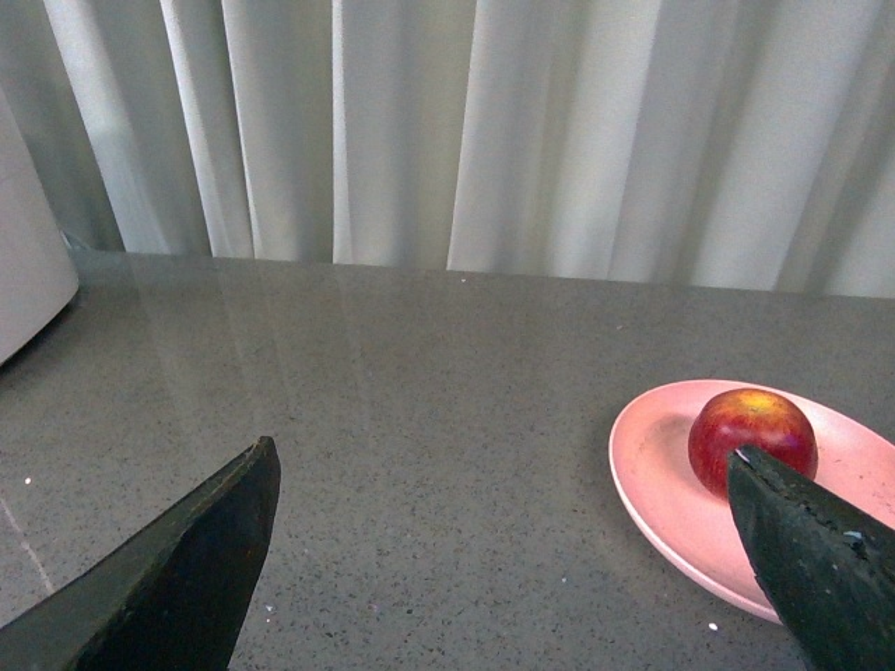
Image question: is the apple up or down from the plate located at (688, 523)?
Up.
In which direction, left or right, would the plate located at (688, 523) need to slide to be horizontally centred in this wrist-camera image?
Left.
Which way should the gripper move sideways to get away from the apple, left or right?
Left.
